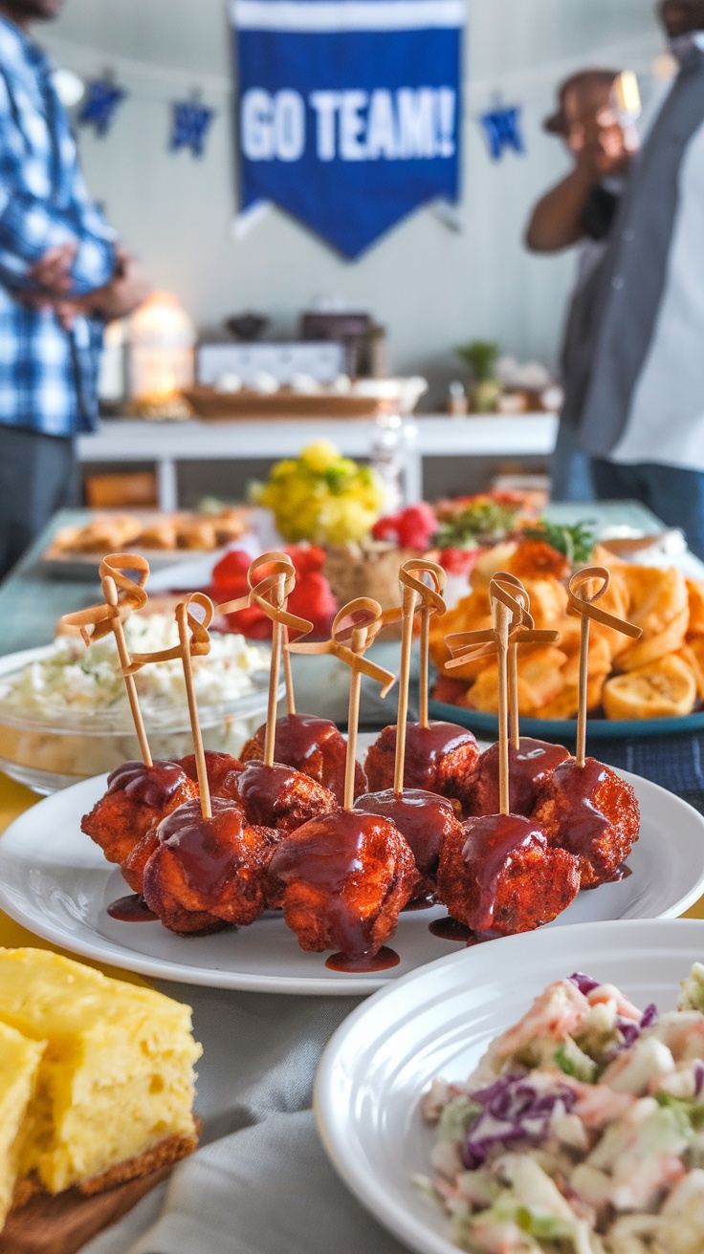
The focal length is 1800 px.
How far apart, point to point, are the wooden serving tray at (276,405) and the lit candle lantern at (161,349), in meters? 1.109
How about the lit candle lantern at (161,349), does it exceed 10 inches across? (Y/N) N.
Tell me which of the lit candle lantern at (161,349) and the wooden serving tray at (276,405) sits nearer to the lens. wooden serving tray
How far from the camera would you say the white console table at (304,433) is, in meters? 4.125
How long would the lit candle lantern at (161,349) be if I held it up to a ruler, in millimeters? 258
